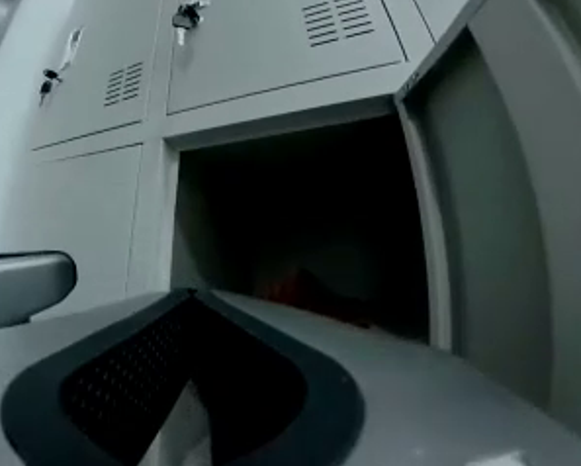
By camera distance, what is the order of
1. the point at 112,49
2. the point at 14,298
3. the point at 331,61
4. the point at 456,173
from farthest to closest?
the point at 112,49 → the point at 331,61 → the point at 456,173 → the point at 14,298

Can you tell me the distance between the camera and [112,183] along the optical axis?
11.85 inches

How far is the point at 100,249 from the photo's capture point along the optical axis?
29.3 centimetres

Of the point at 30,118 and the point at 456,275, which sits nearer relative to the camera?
the point at 456,275

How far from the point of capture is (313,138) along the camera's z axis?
0.988 ft

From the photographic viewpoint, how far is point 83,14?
0.377m

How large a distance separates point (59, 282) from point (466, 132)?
25.9 cm

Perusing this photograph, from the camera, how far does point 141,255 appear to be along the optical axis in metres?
0.281

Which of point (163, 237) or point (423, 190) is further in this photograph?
point (163, 237)

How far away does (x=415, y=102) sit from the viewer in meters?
0.232

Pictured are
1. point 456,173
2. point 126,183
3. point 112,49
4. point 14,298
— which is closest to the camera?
point 14,298

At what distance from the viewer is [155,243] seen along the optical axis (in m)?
0.283

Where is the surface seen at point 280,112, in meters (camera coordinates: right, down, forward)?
(-0.005, -0.112, 0.267)

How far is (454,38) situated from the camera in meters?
0.164

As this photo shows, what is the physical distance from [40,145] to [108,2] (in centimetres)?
30.7

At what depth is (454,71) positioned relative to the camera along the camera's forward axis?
0.184m

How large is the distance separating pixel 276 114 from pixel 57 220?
0.315 metres

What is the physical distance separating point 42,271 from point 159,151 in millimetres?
216

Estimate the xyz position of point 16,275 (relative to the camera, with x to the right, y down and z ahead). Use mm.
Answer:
(-114, 27, 96)

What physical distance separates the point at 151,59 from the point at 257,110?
0.614 ft

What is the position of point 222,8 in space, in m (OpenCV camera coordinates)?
(-0.072, -0.281, 0.297)

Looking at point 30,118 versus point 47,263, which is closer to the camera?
point 47,263

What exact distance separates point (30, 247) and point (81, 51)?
350 millimetres
